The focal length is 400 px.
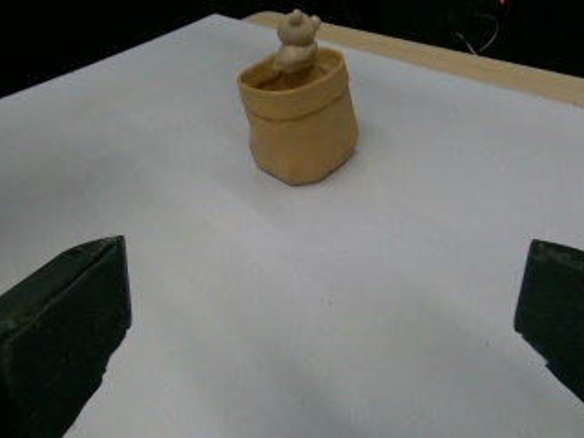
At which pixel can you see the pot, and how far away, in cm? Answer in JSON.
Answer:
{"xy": [298, 117], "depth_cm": 26.1}

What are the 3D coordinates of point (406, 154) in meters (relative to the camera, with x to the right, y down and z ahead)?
(0.089, -0.050, 0.311)

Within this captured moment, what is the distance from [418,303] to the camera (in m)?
0.215

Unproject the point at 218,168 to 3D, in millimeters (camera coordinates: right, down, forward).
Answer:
(-62, -42, 332)

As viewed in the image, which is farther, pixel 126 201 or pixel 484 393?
pixel 126 201

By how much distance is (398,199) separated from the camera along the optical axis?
10.85 inches

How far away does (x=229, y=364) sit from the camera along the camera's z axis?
20.5 centimetres

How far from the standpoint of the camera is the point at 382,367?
193mm

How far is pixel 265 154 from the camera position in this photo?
0.293m

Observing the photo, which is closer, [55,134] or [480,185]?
[480,185]

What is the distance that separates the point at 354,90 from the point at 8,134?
0.386 meters

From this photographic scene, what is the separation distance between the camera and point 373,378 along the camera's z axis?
190 mm

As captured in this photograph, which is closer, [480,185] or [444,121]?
[480,185]

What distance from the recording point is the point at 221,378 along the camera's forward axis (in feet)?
0.656

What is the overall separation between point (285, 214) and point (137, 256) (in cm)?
10.6

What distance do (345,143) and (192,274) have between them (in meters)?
0.146

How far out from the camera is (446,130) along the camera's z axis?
0.326 meters

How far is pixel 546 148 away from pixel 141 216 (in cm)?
30.6
